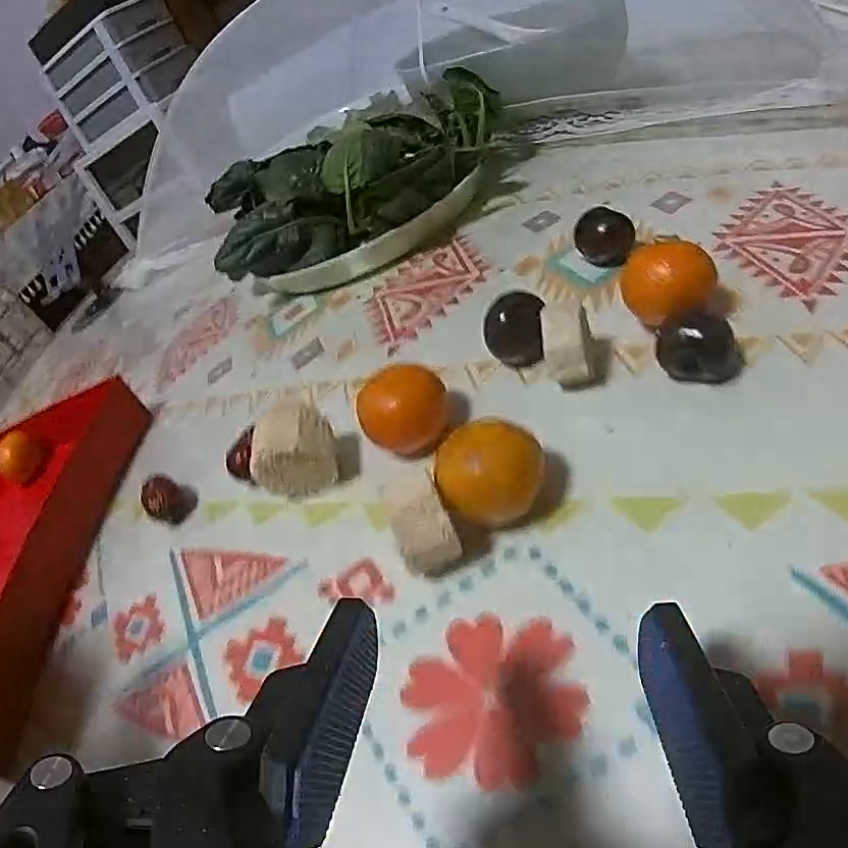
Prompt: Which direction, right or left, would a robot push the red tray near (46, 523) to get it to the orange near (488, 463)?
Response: right

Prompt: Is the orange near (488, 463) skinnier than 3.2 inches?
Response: Yes

